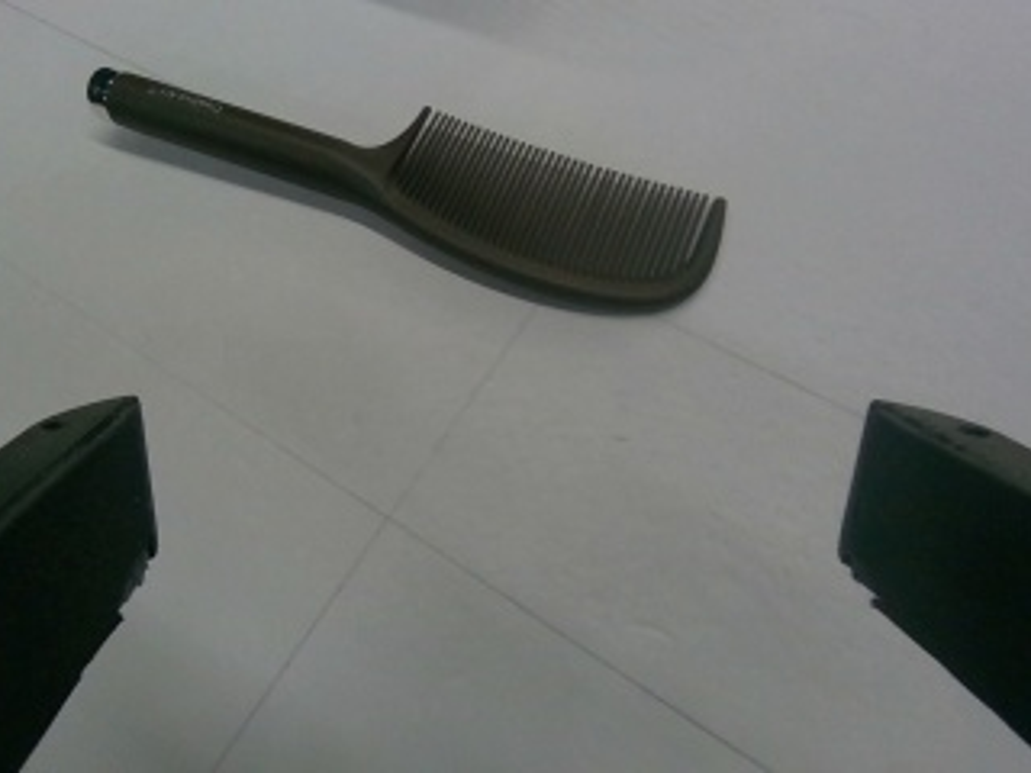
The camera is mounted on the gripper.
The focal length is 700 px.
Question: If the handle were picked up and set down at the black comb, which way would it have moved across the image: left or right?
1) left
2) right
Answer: 2

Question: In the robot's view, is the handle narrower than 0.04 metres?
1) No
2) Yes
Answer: 2

